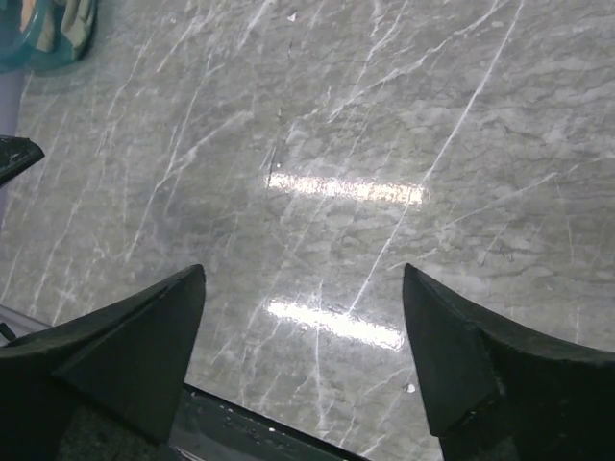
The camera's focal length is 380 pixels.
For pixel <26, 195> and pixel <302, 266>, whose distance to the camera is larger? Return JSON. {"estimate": "pixel <26, 195>"}
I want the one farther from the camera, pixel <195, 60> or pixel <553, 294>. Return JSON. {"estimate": "pixel <195, 60>"}
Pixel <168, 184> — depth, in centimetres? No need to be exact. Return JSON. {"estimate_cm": 46}
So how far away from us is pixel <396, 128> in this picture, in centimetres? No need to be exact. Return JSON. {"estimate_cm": 34}
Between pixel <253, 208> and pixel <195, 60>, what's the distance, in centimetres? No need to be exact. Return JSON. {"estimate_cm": 20}
